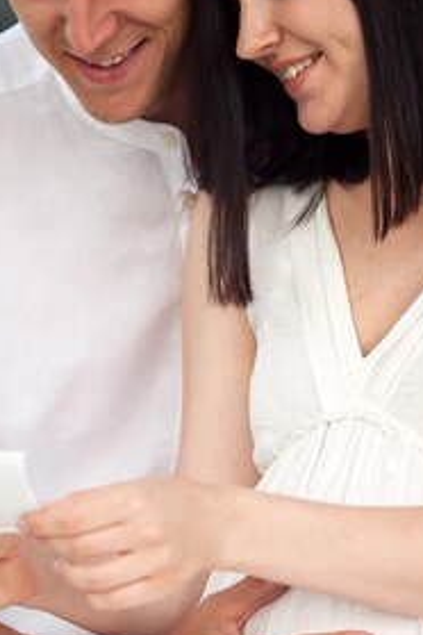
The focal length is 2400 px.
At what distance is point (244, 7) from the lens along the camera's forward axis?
357 centimetres

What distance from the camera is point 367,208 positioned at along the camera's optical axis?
3.73 metres

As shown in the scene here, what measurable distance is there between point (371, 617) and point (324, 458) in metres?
0.26

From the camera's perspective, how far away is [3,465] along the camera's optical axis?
9.67ft

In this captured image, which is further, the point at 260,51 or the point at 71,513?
the point at 260,51

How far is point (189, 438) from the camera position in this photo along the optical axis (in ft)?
12.3

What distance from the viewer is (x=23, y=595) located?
3417 millimetres

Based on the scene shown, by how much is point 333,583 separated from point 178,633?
1.33 feet

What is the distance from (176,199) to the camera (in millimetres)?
4203

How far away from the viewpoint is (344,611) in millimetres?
3415

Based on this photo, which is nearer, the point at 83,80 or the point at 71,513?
the point at 71,513

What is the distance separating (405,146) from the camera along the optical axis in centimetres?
353

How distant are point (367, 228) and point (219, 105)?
1.03 feet

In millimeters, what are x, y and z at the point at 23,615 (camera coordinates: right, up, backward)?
(-329, -523, -4197)

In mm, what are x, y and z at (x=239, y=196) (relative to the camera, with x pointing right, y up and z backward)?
(45, 190, -3797)

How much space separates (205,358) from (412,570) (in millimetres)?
670

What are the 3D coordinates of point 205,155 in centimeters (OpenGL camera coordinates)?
(-1, 26, -390)

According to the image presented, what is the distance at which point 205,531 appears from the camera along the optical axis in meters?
3.12

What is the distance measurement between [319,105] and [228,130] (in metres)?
0.26

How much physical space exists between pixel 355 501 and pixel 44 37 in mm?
972

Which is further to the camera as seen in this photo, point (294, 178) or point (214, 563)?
point (294, 178)
